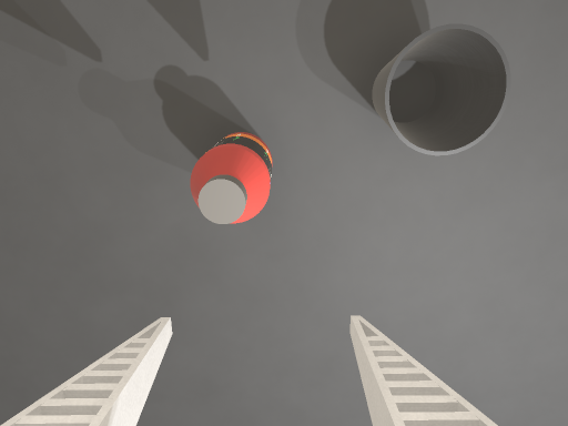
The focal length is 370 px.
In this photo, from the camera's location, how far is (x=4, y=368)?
0.437 metres

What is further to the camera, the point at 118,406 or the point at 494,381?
the point at 494,381

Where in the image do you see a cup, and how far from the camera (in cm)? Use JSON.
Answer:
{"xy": [444, 89], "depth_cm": 32.7}

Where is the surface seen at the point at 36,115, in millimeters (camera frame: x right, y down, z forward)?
(-231, -91, 348)

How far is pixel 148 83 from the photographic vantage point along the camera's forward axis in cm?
34.0

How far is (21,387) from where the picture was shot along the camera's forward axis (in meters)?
0.446

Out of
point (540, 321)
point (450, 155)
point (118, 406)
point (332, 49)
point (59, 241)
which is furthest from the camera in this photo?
point (540, 321)

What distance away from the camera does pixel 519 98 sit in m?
0.347

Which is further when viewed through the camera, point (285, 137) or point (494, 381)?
point (494, 381)

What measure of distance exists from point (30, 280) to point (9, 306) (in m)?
0.044

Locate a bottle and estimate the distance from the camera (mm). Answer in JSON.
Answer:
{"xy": [232, 179], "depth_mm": 237}

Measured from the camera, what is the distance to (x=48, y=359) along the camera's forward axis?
434 mm

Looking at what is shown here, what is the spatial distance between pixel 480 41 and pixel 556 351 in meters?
0.383

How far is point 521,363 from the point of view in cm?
44.3

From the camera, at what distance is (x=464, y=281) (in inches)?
16.03

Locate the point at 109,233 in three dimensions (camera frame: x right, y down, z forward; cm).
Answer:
(-18.1, 2.1, 38.5)

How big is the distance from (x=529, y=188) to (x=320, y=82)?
23.6cm

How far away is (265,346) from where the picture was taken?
43.1cm

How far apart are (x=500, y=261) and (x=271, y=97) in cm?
29.7
